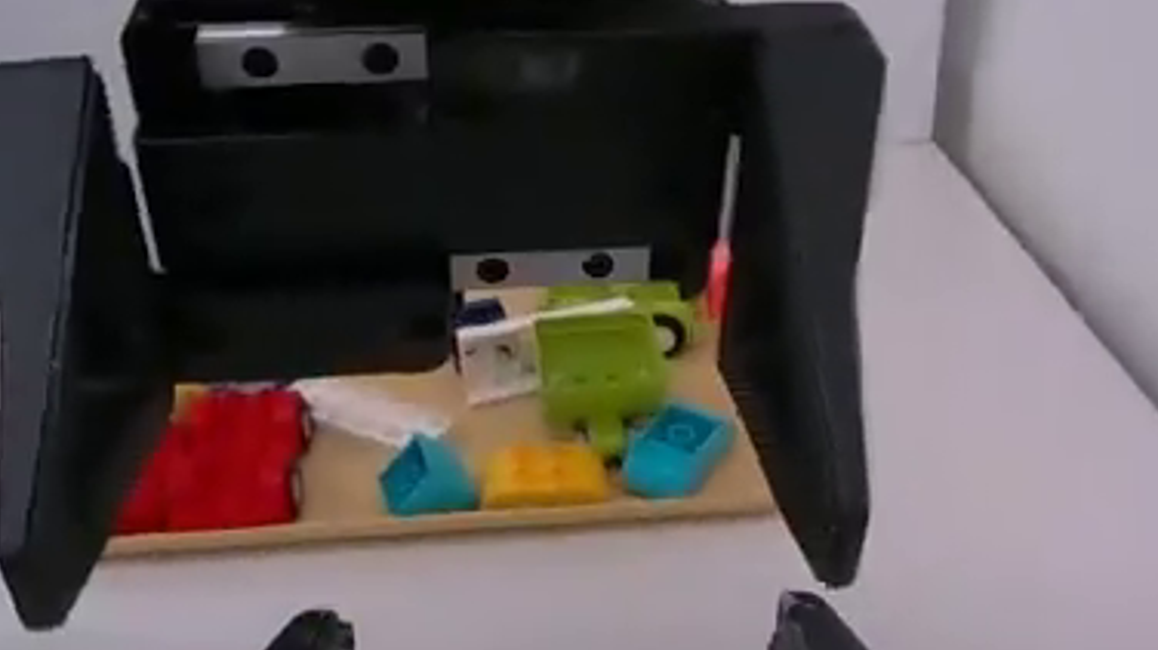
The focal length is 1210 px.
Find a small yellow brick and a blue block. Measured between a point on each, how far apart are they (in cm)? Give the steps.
Small yellow brick: at (543, 472), depth ≈ 57.0 cm
Blue block: at (672, 448), depth ≈ 58.2 cm
Offset in the image plane ≈ 6.3 cm
Depth offset = 58.2 - 57.0 = 1.2 cm
Distance = √(offset in the image plane² + depth offset²) = √(6.3² + 1.2²) = 6.4 cm
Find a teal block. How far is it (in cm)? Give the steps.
Pixel: (426, 479)
Edge pixels: (381, 476), (469, 467)
Size in pixels = √((469 - 381)² + (476 - 467)²) = 88 px
True size ≈ 4.2 cm
Distance from the camera = focal length · true size / size in pixels = 1210 · 4.2 / 88 = 57.8 cm
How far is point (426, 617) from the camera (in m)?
0.522
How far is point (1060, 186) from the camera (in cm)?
76.4
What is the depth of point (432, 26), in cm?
19.1
